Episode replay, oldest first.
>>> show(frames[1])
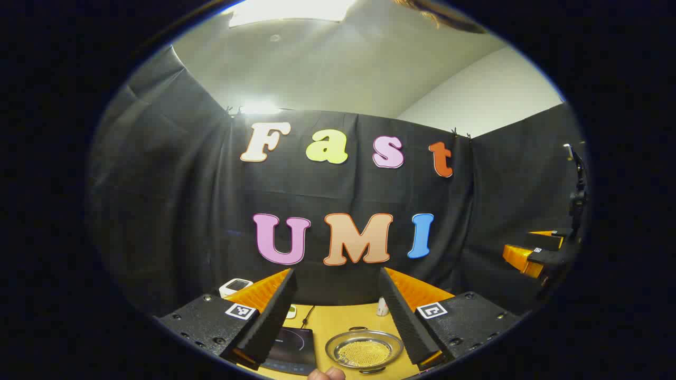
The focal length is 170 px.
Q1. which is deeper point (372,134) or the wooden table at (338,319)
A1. point (372,134)

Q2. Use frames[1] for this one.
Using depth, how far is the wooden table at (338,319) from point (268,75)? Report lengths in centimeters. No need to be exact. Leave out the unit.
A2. 286

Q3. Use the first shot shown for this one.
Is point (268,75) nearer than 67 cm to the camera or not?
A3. no

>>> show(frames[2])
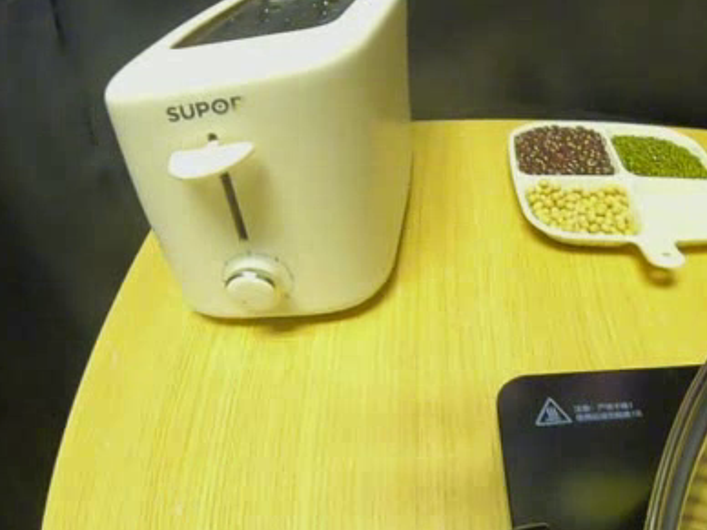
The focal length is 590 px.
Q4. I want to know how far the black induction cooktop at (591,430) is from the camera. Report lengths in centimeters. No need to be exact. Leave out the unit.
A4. 18

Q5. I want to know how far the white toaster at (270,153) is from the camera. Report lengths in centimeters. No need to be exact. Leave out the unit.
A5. 24

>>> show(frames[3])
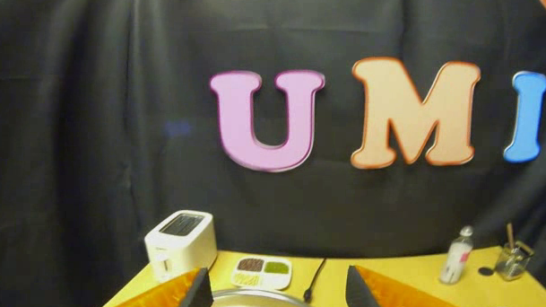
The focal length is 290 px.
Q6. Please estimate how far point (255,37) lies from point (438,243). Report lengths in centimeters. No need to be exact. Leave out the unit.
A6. 84

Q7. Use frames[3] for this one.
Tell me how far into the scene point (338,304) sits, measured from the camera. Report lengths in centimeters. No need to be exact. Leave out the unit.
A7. 57

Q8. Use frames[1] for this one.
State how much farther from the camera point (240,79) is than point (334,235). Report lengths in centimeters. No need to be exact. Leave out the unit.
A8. 78

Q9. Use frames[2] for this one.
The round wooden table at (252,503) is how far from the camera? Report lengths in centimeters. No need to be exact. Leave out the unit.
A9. 22

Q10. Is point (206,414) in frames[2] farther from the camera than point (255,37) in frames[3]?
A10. no

